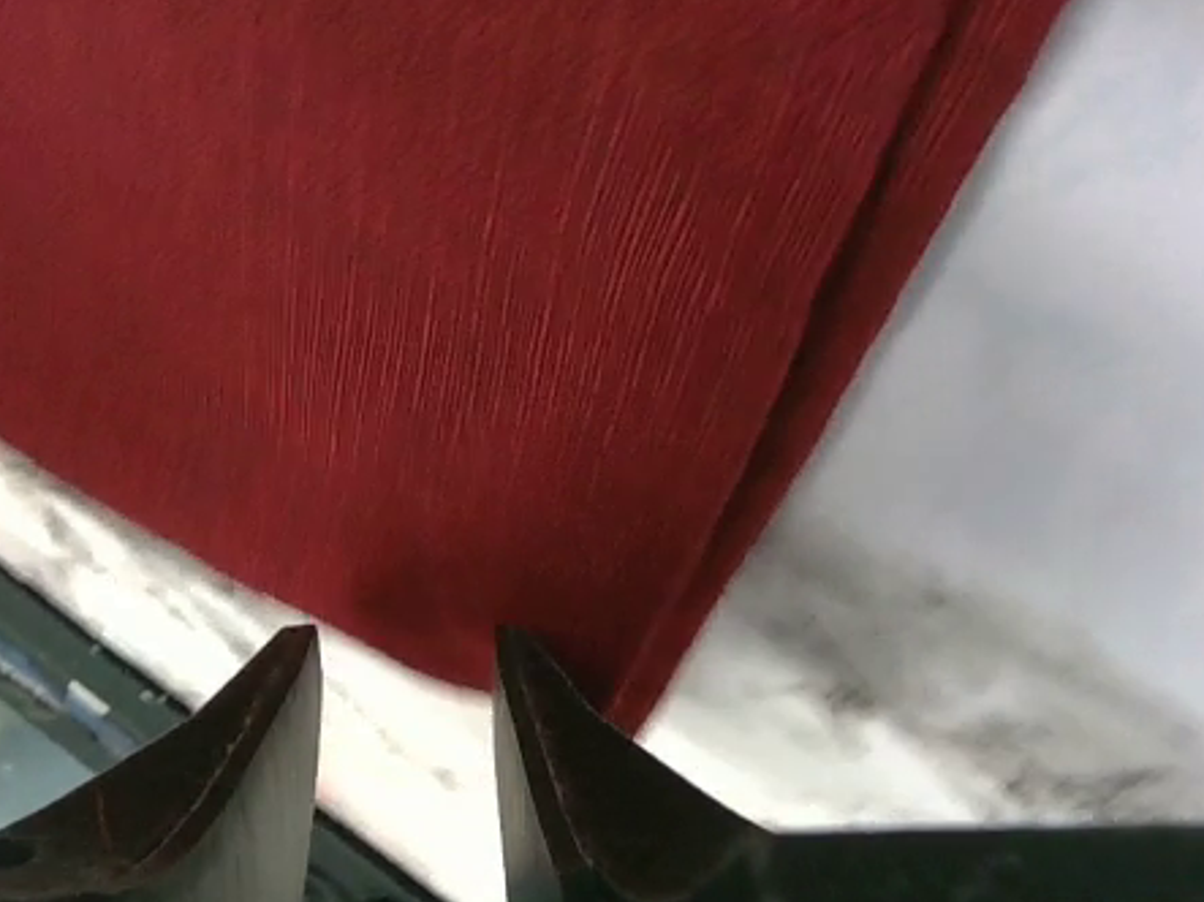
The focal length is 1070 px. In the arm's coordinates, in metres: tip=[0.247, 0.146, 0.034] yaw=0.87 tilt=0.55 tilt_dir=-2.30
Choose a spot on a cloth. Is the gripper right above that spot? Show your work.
Cloth: pixel (430, 232)
Where the gripper would land: (473, 560)
Offset right in the picture: about -0.007 m
Offset up in the picture: about 0.054 m
Picture right, in the arm's axes = (cos(yaw), sin(yaw)) = (cos(0.87), sin(0.87)) = (0.645, 0.764)
Picture up, in the arm's axes = (-sin(yaw), cos(yaw)) = (-0.764, 0.645)
Move = offset right * picture right + offset up * picture up = -0.007 * (0.645, 0.764) + 0.054 * (-0.764, 0.645) = (-0.046, 0.029) m
Target = tip + move = (0.247, 0.146) + (-0.046, 0.029) = (0.201, 0.175) m
Distance to move = sqrt((-0.046)^2 + 0.029^2) = 0.054 m
Lined up (within 0.02 m)? 0.054 >= 0.02, so no
